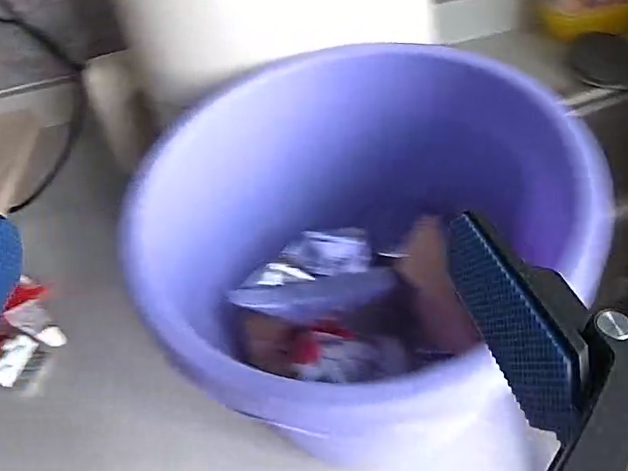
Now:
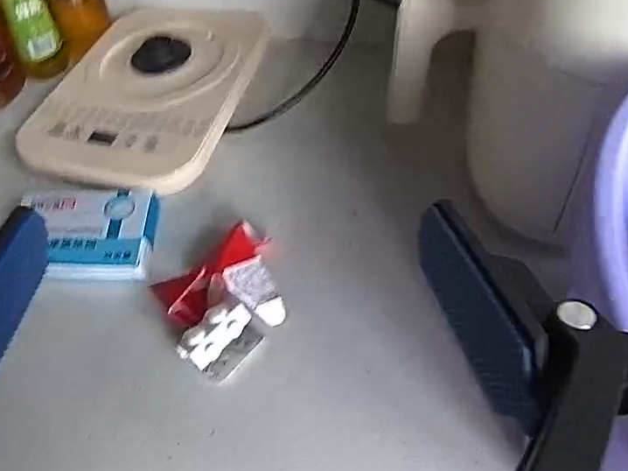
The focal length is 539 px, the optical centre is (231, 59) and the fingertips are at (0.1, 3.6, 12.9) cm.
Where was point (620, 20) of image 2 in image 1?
[195, 57]
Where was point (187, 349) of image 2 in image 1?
out of view
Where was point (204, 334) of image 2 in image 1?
out of view
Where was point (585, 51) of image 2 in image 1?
[182, 86]
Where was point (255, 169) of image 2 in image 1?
[33, 235]
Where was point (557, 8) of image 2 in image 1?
[152, 62]
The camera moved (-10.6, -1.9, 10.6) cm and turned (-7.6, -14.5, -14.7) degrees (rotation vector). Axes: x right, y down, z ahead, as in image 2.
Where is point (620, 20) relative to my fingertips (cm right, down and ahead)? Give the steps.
In image 1: (195, 57)
Lens distortion: too large to triangulate
Depth by eye ≈ 18.8 cm
Right of the camera ≈ 16.8 cm
Down from the camera ≈ -1.7 cm
From the fingertips = (right, down, depth) - fingertips = (16.8, -1.7, 18.8) - (0.1, 3.6, 12.9) = (16.7, -5.3, 5.9) cm
Would closing now pinch that exact spot? no
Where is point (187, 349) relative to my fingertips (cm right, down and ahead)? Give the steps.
In image 1: out of view, so can't triangulate
Depth by eye ≈ 26.0 cm
Right of the camera ≈ -2.4 cm
Down from the camera ≈ 15.7 cm
From the fingertips = (right, down, depth) - fingertips = (-2.4, 15.7, 26.0) - (0.1, 3.6, 12.9) = (-2.5, 12.1, 13.1) cm
Would closing now pinch that exact spot? no
